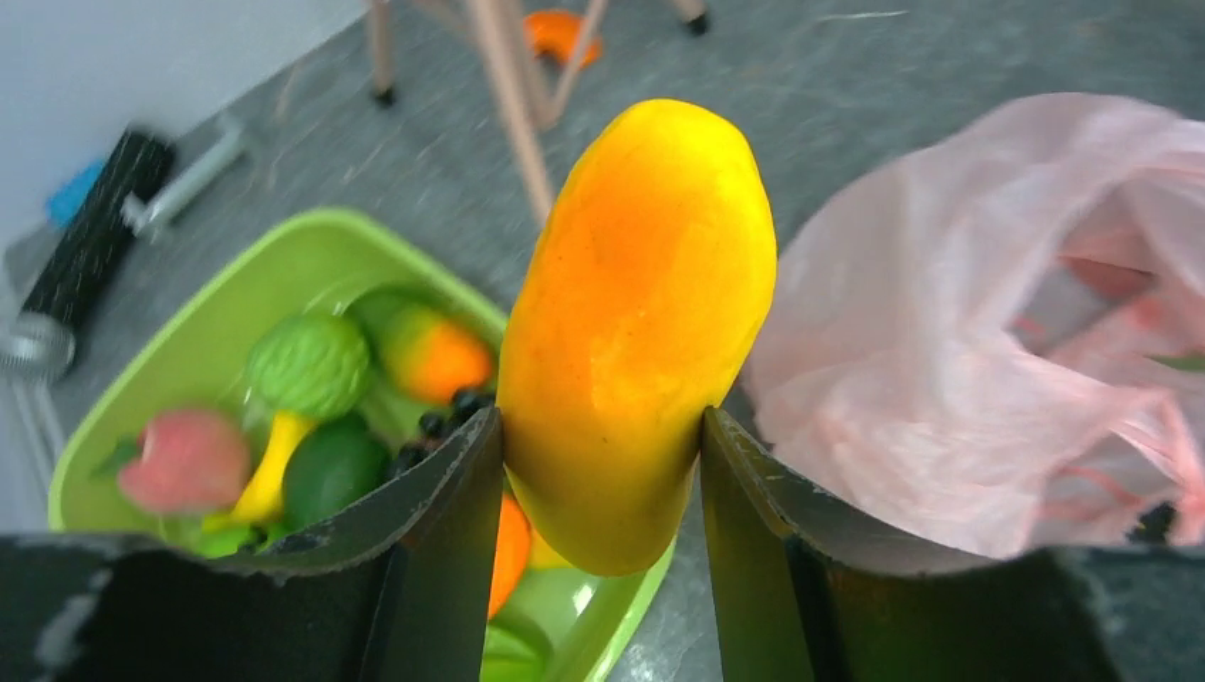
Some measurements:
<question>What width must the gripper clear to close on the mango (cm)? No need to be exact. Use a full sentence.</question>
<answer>The breadth of the mango is about 5 centimeters.</answer>
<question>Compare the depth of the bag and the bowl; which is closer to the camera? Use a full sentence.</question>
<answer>Between the bag and the bowl, the lens is nearest to the bag.</answer>
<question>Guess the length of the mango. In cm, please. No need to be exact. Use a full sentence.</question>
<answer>Measured end to end, the mango is approximately 10 centimeters.</answer>
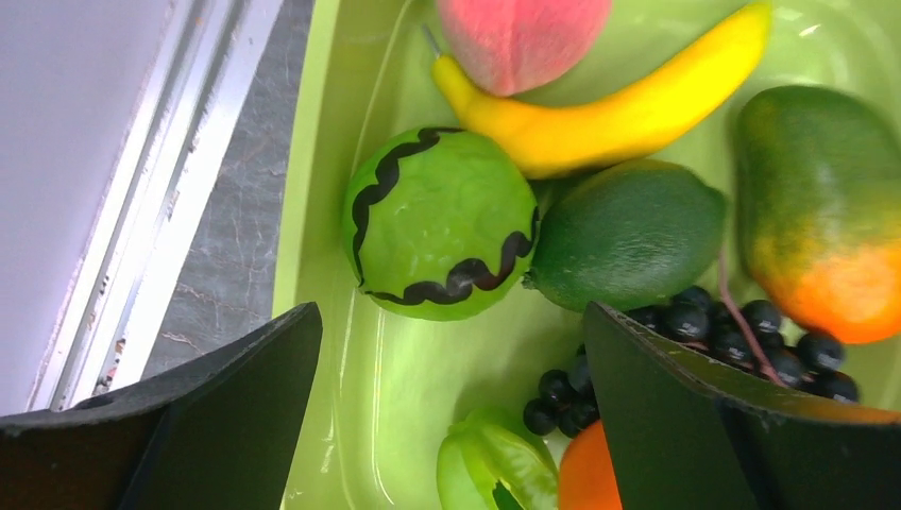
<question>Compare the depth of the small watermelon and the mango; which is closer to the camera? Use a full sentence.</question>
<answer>Between the small watermelon and the mango, the lens is nearest to the small watermelon.</answer>
